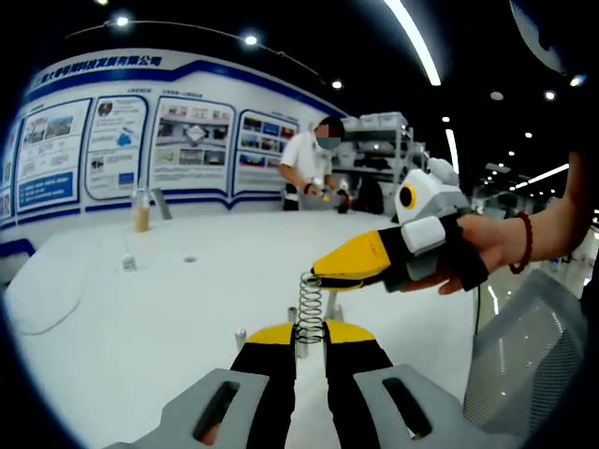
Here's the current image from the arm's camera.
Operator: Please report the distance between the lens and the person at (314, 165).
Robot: That's 1595 mm.
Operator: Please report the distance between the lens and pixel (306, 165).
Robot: That's 1581 mm.
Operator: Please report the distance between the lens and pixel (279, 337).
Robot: That's 85 mm.
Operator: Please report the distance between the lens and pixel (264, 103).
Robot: That's 2203 mm.
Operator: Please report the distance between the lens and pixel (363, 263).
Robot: That's 121 mm.
